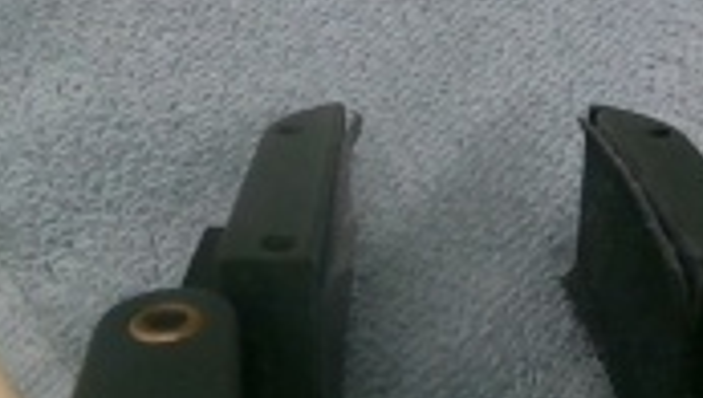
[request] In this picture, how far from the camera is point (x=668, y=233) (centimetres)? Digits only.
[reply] 7.7
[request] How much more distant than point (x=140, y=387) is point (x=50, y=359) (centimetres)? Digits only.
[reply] 2.5
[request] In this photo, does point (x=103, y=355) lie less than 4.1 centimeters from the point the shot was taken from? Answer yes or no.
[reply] no
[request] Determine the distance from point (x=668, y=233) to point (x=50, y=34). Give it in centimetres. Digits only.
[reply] 7.6
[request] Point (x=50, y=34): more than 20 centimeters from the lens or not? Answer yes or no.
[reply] no
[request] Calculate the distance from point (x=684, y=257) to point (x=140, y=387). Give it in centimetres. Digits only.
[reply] 4.5
